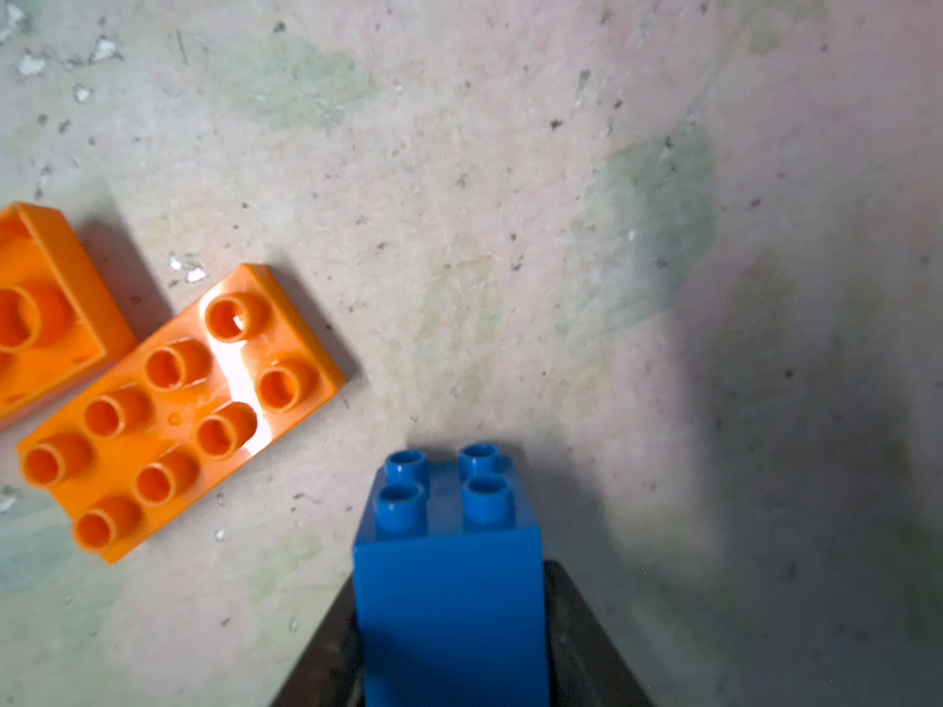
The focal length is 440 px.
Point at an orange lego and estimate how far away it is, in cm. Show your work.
Pixel: (232, 371)
Edges: (60, 504), (301, 320)
Apparent size = sqrt((301 - 60)**2 + (504 - 320)**2) = 303 px
Physical size ~ 6.6 cm
Distance from the camera = focal length * physical size / apparent size = 440 * 6.6 / 303 = 9.6 cm
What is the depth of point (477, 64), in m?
0.10
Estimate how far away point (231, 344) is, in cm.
9.3
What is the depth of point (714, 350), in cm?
10.3
